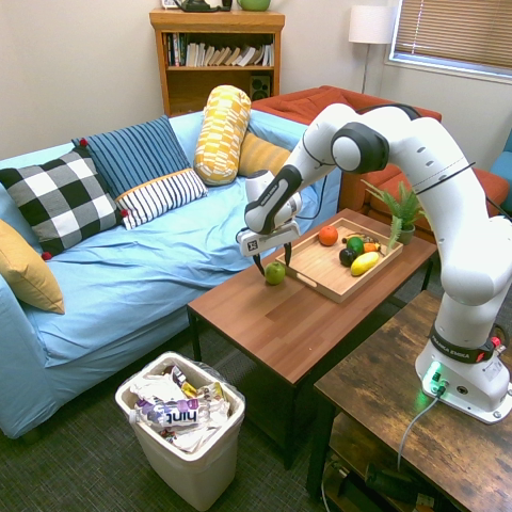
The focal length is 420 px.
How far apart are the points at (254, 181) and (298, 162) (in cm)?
23.2
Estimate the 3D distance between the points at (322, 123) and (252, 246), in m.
0.505
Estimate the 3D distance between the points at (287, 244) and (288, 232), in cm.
5.0
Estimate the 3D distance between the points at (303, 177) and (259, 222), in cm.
18.8
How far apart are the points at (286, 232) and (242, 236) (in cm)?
14.2
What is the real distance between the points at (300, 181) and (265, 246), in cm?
37.0
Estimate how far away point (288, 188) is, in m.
1.026
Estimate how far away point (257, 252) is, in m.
1.338
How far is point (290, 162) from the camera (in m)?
1.012
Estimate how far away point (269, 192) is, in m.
1.068
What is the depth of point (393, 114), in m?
0.848
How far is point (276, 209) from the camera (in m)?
1.082
